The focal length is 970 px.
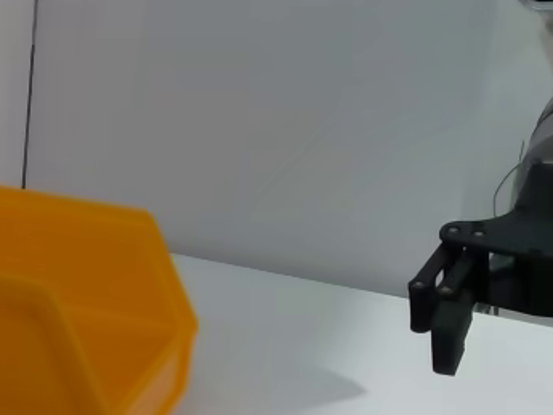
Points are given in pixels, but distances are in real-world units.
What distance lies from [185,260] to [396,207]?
0.19 m

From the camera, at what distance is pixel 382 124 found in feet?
2.73

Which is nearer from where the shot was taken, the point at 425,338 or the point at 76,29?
the point at 425,338

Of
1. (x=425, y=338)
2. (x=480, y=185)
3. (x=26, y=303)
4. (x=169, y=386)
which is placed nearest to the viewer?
(x=26, y=303)

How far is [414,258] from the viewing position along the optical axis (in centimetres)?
85.0

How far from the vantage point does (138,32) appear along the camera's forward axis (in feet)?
2.82

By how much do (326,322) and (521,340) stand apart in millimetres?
152

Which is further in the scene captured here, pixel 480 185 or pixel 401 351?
pixel 480 185

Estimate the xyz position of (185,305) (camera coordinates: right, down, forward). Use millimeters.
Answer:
(-50, 53, 531)

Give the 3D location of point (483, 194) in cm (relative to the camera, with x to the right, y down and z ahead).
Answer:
(51.2, -3.2, 245.2)

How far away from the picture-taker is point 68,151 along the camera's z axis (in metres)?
0.90

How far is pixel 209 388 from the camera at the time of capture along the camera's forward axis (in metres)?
0.60

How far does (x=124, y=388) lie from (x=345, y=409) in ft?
0.47

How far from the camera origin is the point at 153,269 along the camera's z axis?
1.723 feet

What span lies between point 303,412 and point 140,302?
130mm

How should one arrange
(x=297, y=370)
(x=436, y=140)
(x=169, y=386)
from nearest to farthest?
(x=169, y=386) < (x=297, y=370) < (x=436, y=140)

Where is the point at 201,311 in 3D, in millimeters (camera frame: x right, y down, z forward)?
(-57, 79, 736)

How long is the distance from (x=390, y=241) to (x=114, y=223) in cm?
37.8

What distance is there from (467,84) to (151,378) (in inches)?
17.80

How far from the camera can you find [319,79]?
83.6 cm

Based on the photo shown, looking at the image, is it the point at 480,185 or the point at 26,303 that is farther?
the point at 480,185

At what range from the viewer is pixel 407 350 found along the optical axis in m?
0.71

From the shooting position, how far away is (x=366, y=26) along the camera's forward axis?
0.82m
